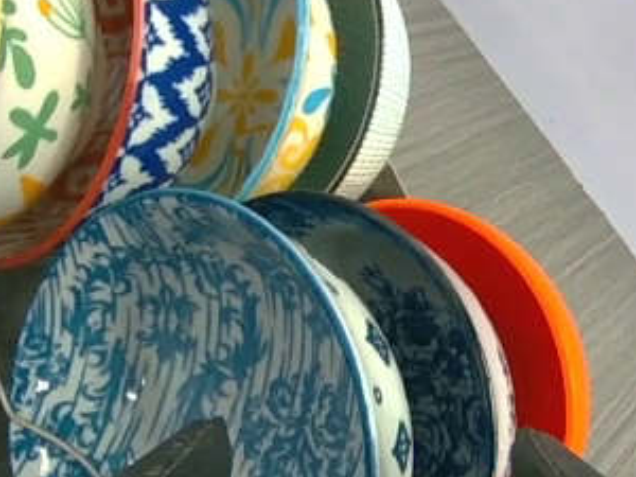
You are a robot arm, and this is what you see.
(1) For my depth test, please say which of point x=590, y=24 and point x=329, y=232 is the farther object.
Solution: Point x=590, y=24
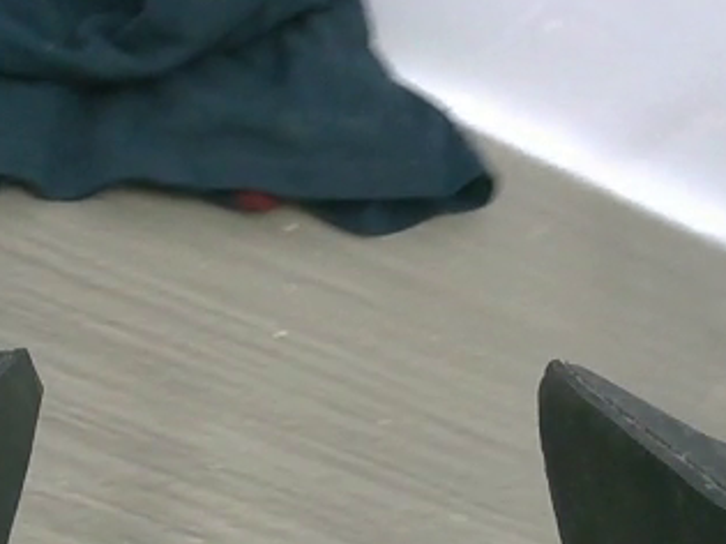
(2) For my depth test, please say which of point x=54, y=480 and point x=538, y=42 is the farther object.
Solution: Point x=538, y=42
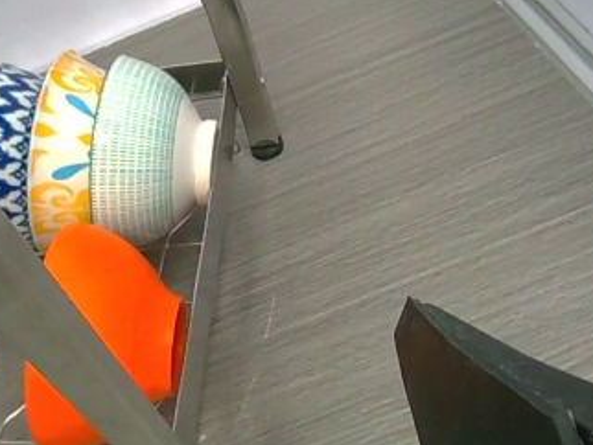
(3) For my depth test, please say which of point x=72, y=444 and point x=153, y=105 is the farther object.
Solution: Point x=153, y=105
